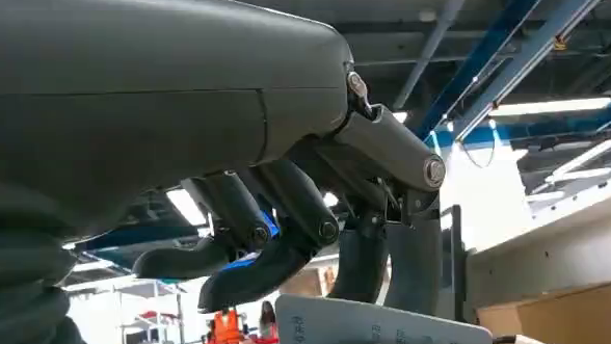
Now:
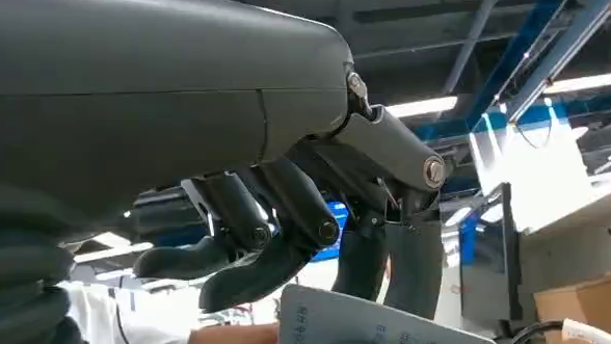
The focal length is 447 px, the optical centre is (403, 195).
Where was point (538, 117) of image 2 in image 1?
[483, 138]
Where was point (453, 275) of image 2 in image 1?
hidden
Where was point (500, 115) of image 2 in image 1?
[447, 134]
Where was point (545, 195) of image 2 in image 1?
[488, 214]
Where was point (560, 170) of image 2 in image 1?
[501, 190]
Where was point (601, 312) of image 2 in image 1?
[537, 327]
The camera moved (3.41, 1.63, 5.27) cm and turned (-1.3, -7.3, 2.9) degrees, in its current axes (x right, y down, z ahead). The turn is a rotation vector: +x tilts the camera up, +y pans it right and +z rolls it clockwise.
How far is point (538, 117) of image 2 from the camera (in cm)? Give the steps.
Same point in image 1: (483, 138)
Lens distortion: small
Without the rotation = (483, 138) rotated by (1.3, 7.3, -2.9) degrees = (540, 120)
Shift in y = 120 - 117 = 3 px, too small to triangulate
Depth ≈ 459.2 cm
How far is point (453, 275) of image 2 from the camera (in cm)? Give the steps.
Same point in image 1: hidden, so can't triangulate
Depth ≈ 133.3 cm
